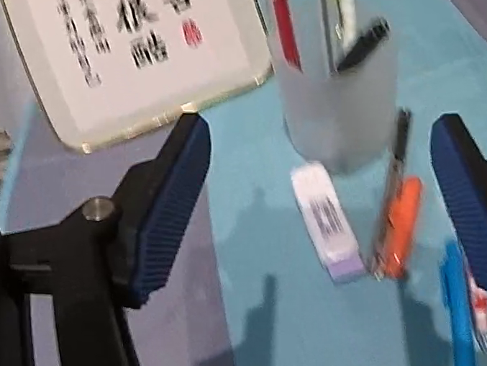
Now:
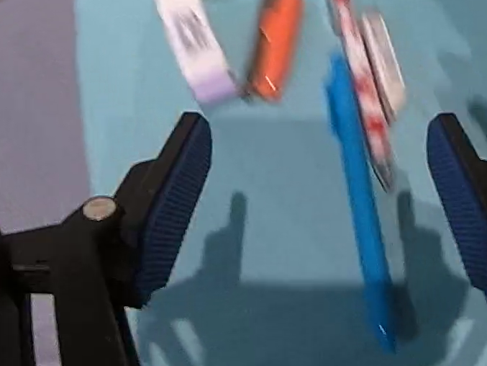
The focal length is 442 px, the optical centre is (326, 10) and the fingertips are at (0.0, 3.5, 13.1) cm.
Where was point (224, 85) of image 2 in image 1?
[355, 265]
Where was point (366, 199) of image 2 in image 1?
[469, 361]
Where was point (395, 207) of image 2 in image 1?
out of view
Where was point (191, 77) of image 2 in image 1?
[326, 257]
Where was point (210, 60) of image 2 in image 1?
[343, 243]
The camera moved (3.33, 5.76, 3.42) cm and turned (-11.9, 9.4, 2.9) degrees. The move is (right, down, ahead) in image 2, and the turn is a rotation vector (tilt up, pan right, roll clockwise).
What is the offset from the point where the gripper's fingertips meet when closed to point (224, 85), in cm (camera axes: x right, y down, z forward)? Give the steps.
In image 1: (355, 265)
Lens distortion: too large to triangulate
Estimated depth ~ 20.5 cm
Right of the camera ~ -4.9 cm
Down from the camera ~ 3.6 cm
From the fingertips = (right, down, depth) - fingertips = (-4.9, 3.6, 20.5) - (0.0, 3.5, 13.1) = (-4.9, 0.1, 7.4) cm
Between the fingers? no
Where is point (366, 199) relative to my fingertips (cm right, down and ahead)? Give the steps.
In image 1: (469, 361)
Lens distortion: too large to triangulate
Estimated depth ~ 16.9 cm
Right of the camera ~ 1.6 cm
Down from the camera ~ 7.7 cm
From the fingertips = (right, down, depth) - fingertips = (1.6, 7.7, 16.9) - (0.0, 3.5, 13.1) = (1.6, 4.2, 3.8) cm
Between the fingers? no
